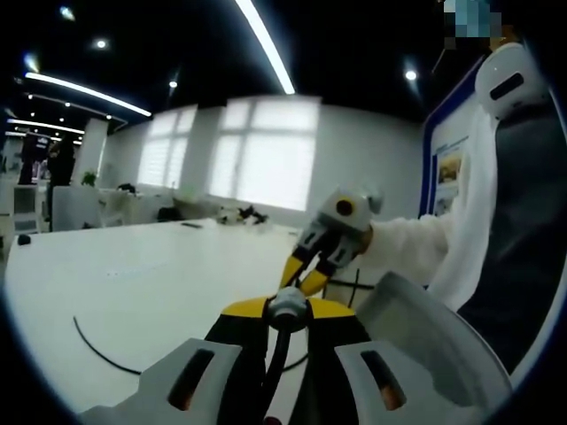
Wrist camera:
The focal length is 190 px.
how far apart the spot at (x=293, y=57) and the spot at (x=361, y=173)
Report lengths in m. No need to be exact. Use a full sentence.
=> The segment joining the spot at (x=293, y=57) and the spot at (x=361, y=173) has a length of 1.8 m.
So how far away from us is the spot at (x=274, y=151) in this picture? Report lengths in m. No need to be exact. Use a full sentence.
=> The camera is separated from the spot at (x=274, y=151) by 2.5 m.
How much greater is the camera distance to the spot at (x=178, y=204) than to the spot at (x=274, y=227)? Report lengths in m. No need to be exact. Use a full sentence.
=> With the spot at (x=274, y=227) set to zero depth, the spot at (x=178, y=204) sits at 0.7 m.
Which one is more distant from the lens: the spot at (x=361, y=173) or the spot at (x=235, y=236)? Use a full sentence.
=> Measured from the camera, the farther of the spot at (x=361, y=173) and the spot at (x=235, y=236) is the spot at (x=361, y=173).
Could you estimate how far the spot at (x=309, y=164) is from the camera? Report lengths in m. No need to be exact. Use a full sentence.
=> From where the picture was taken, the spot at (x=309, y=164) is about 2.4 m away.
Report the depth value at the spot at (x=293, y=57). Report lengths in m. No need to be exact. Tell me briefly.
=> The camera depth at the spot at (x=293, y=57) is 1.8 m.
